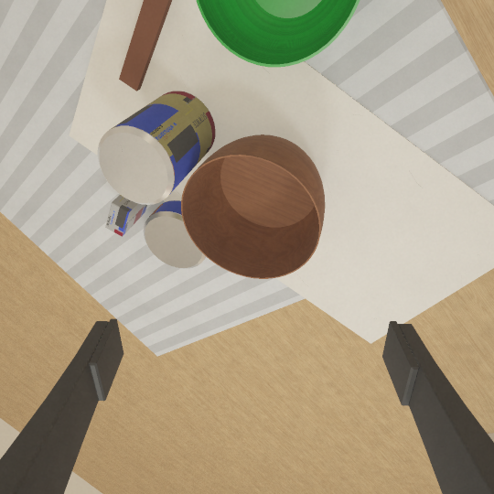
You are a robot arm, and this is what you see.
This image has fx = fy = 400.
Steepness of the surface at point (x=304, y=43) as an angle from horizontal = 62°
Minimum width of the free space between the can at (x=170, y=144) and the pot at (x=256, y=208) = 0.5cm
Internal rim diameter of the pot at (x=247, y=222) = 13.3cm
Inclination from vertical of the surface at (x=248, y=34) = 30°
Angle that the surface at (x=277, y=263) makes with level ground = 87°
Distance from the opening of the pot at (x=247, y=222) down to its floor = 7.7cm
